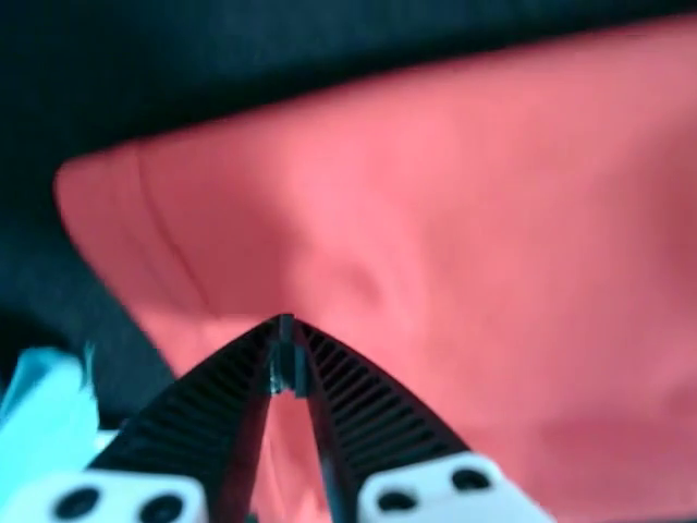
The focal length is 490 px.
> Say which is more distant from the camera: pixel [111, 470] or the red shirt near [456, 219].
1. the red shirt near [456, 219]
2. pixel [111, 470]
1. the red shirt near [456, 219]
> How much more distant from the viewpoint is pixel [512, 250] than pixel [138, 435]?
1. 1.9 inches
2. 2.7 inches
1. 1.9 inches
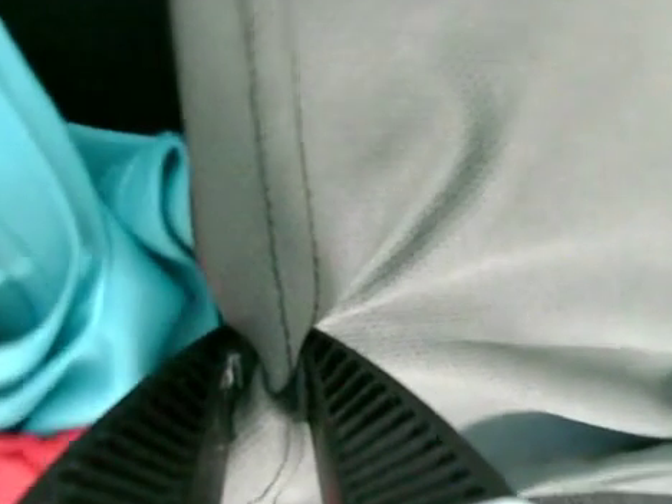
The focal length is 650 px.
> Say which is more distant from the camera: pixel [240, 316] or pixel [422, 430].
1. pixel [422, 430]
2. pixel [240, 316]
2. pixel [240, 316]
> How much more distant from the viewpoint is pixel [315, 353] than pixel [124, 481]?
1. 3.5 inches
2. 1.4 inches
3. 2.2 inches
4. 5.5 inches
2. 1.4 inches
